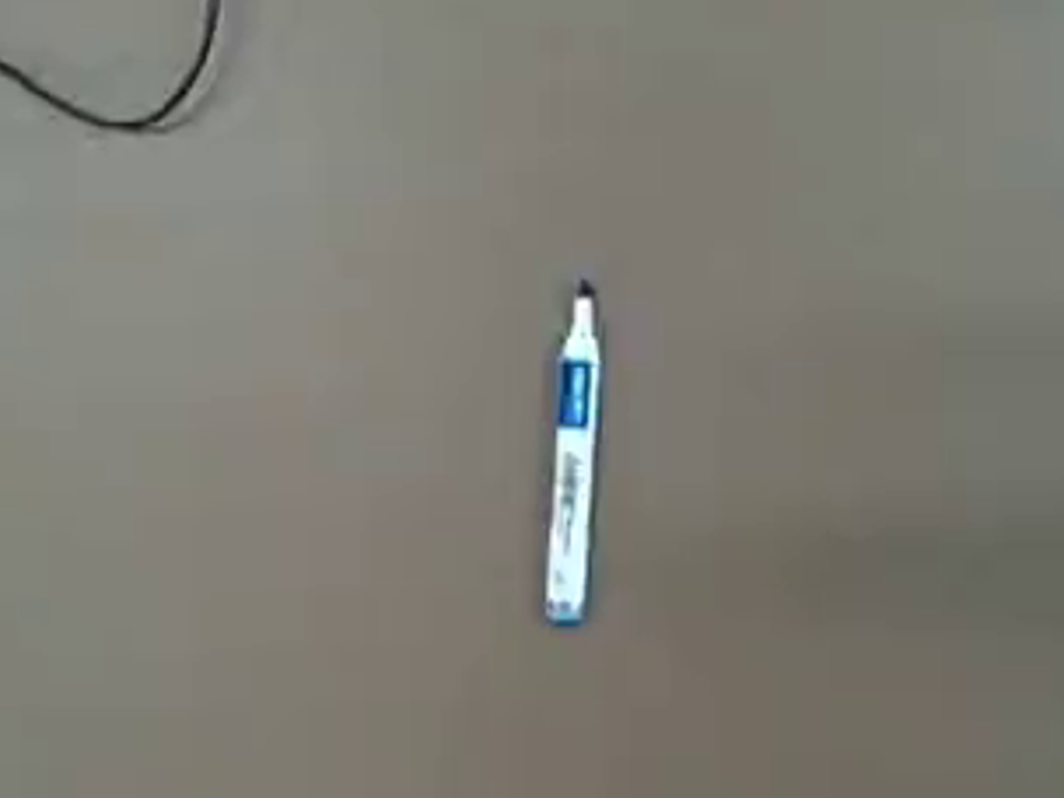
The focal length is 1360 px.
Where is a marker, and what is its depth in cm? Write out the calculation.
Pixel: (579, 355)
Edges: (565, 625), (585, 286)
Size in the image = sqrt((585 - 565)**2 + (625 - 286)**2) = 340 px
True size ~ 13.7 cm
Depth = focal length * true size / size in the image = 1360 * 13.7 / 340 = 54.8 cm
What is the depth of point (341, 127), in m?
0.537
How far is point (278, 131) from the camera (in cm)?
53.8
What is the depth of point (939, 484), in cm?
54.3
